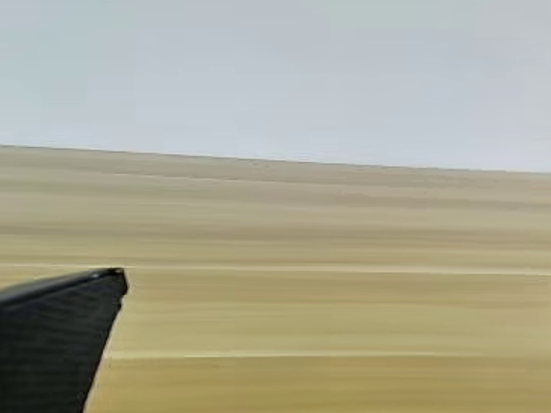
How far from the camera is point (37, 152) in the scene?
656mm

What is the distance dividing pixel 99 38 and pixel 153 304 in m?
0.45

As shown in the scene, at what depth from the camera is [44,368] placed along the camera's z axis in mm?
75

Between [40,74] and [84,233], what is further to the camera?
[40,74]

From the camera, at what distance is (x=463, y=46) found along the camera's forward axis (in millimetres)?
611

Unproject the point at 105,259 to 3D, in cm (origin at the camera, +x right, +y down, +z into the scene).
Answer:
(-12.4, 4.0, 35.8)

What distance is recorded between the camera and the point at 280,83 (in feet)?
2.08

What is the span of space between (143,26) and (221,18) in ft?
0.32

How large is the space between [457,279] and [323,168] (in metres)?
0.34

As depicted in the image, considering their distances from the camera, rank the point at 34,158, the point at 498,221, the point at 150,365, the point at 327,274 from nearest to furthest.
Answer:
the point at 150,365
the point at 327,274
the point at 498,221
the point at 34,158

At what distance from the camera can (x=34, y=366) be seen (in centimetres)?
7.2

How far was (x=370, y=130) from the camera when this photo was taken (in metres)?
0.65

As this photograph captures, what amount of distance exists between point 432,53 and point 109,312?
24.39 inches

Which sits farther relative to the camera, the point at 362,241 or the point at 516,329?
the point at 362,241

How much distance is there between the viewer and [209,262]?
355 mm

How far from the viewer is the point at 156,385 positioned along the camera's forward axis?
22.4cm

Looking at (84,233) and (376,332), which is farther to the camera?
(84,233)

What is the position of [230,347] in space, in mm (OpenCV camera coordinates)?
(-24, 77, 252)

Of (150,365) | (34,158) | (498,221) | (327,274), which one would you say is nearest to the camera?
(150,365)

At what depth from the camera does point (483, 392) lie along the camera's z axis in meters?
0.21

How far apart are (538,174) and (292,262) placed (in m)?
0.48

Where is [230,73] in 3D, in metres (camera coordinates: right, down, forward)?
(-0.057, -0.176, 0.632)

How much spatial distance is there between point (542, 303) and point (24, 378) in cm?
32.5
